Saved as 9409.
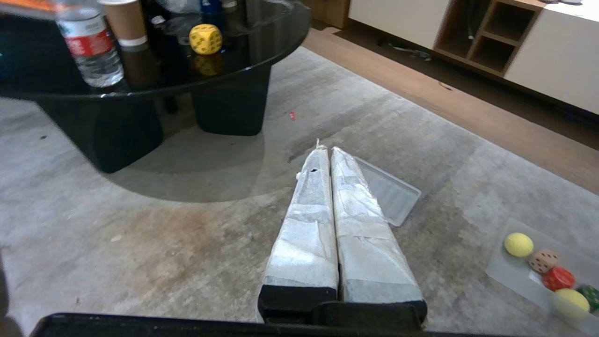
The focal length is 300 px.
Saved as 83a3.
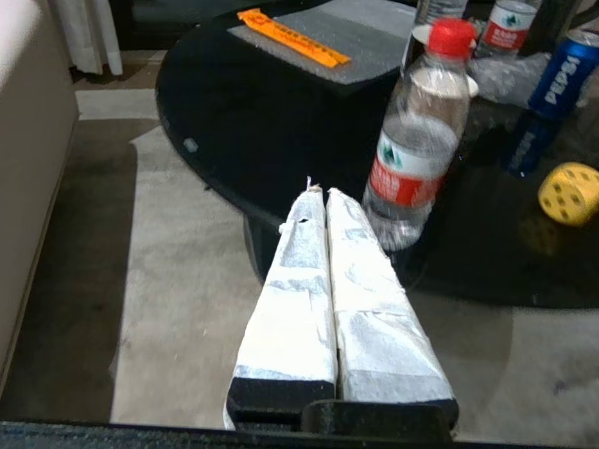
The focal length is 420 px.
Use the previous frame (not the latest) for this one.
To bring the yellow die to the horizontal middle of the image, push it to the right.
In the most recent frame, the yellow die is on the right.
